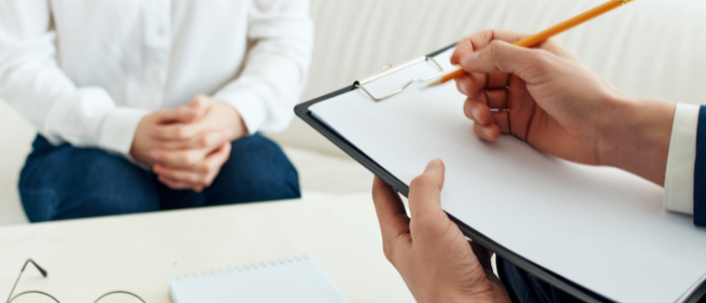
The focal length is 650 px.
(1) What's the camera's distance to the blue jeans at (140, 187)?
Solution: roughly 35.9 inches
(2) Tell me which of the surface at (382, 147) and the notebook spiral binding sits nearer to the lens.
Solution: the surface at (382, 147)
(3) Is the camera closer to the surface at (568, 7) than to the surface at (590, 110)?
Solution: no
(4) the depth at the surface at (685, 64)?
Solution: roughly 43.7 inches
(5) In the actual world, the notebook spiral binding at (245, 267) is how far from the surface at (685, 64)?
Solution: roughly 33.4 inches
